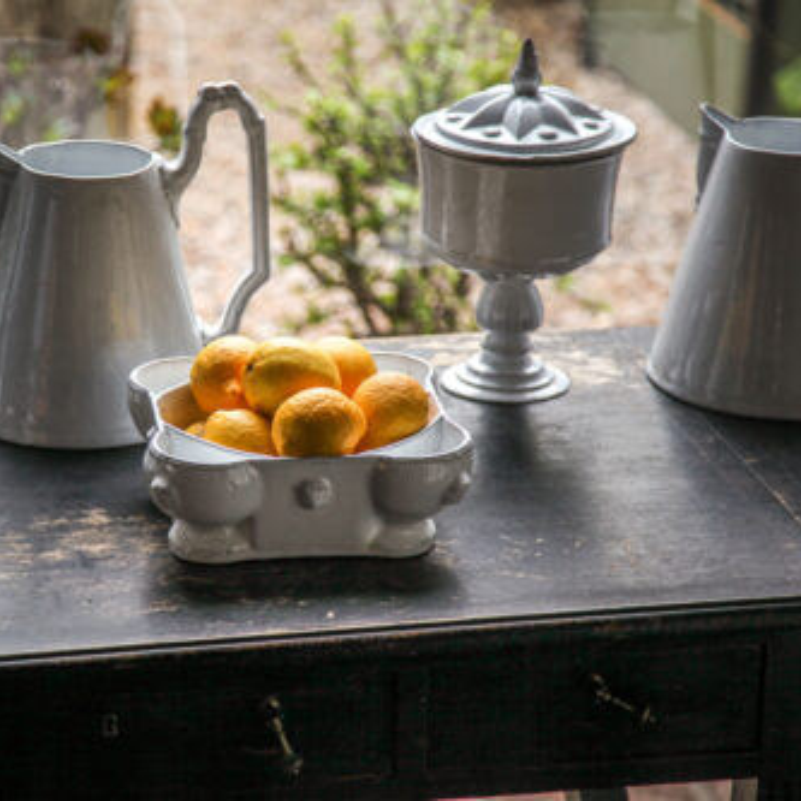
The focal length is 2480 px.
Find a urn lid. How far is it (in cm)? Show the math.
Position in the image: (525, 121)
Opposite edges: (417, 121), (633, 123)
Apparent size = sqrt((633 - 417)**2 + (123 - 121)**2) = 216 px
True size ~ 16.0 cm
Depth = focal length * true size / apparent size = 2480 * 16.0 / 216 = 183.7 cm
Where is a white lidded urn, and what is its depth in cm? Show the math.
Position in the image: (518, 212)
Opposite edges: (499, 400), (532, 44)
Apparent size = sqrt((532 - 499)**2 + (400 - 44)**2) = 358 px
True size ~ 26.4 cm
Depth = focal length * true size / apparent size = 2480 * 26.4 / 358 = 182.9 cm
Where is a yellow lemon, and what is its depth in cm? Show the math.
Position in the image: (318, 424)
Opposite edges: (273, 429), (362, 419)
Apparent size = sqrt((362 - 273)**2 + (429 - 419)**2) = 90 px
True size ~ 5.9 cm
Depth = focal length * true size / apparent size = 2480 * 5.9 / 90 = 162.6 cm
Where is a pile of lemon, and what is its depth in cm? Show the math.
Position in the image: (301, 398)
Opposite edges: (191, 388), (429, 407)
Apparent size = sqrt((429 - 191)**2 + (407 - 388)**2) = 239 px
True size ~ 16.1 cm
Depth = focal length * true size / apparent size = 2480 * 16.1 / 239 = 167.1 cm
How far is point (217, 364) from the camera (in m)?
1.691
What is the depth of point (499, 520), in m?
1.716
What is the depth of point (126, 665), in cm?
155.1
